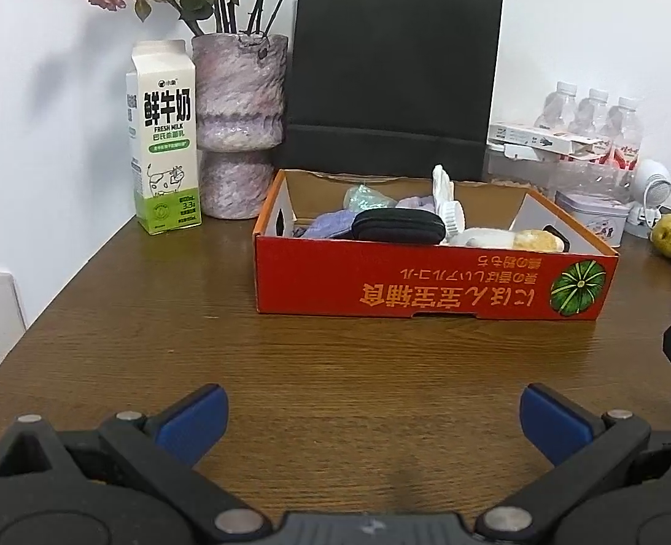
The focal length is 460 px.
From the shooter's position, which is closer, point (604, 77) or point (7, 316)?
point (604, 77)

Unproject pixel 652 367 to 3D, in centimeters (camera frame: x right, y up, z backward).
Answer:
(27.5, -8.4, -32.5)

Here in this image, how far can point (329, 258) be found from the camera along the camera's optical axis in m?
0.358

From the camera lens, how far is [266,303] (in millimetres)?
379

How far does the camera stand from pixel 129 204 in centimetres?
69.3

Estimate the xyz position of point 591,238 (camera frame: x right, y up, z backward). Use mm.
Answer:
(257, 35, -411)

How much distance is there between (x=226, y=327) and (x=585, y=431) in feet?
1.023

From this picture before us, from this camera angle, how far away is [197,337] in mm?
349

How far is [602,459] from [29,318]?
989 millimetres

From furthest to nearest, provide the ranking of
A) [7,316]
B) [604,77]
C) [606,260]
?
[7,316], [604,77], [606,260]

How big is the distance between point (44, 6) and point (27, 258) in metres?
0.454

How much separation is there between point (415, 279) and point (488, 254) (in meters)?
0.063

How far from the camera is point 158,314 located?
376 mm

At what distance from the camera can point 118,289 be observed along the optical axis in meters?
0.411

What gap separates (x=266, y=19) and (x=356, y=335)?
1.581 feet

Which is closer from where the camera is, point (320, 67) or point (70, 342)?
point (70, 342)

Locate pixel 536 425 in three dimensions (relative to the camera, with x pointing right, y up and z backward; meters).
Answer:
(0.059, -0.046, -0.123)

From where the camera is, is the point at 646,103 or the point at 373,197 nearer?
the point at 373,197

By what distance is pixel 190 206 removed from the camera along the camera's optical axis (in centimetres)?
55.1

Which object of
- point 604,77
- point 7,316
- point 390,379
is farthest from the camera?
point 7,316

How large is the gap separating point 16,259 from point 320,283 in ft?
2.316

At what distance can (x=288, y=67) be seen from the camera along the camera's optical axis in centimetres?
54.2

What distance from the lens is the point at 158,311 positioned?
1.249ft
